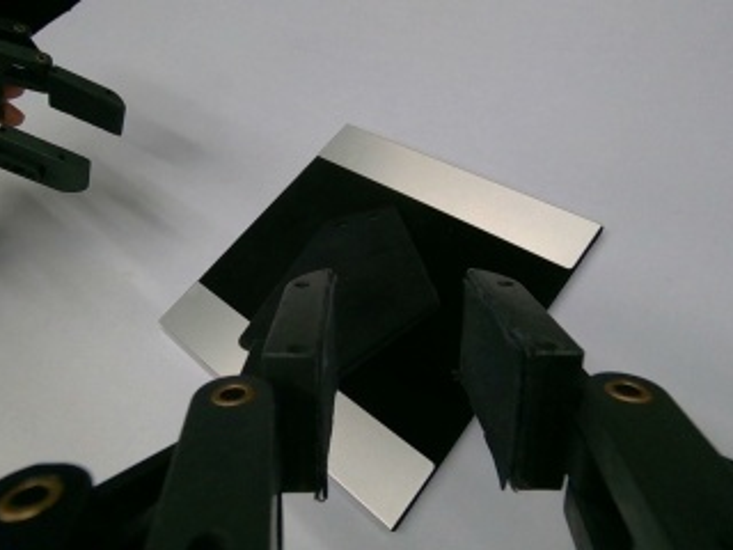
depth of point (x=369, y=101)
Report lengths in centimeters. Roughly is fine.
Answer:
31 cm
From the camera, how far is point (x=342, y=67) in centimeters? Roughly is fine.
Answer:
34 cm
Point (x=539, y=104) — depth in centimeters? Roughly is fine.
Answer:
28 cm
What's the distance to point (x=65, y=308) from the camera position in centimeters? Roughly is fine.
Answer:
28 cm
